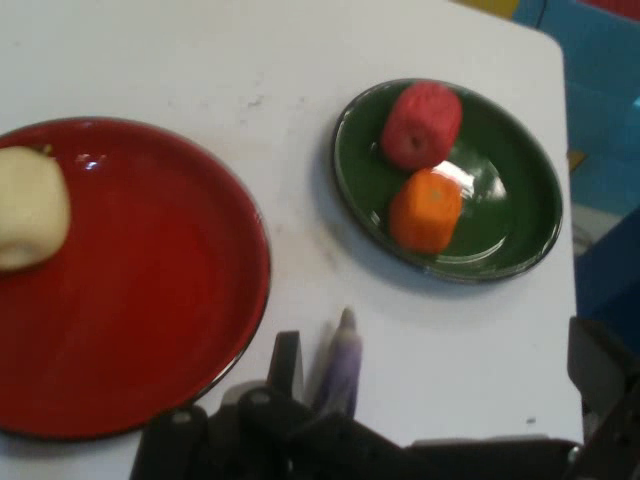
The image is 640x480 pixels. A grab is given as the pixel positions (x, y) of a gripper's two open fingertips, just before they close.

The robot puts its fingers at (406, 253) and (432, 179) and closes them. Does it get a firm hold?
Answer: Yes

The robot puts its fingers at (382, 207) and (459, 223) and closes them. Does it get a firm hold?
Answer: Yes

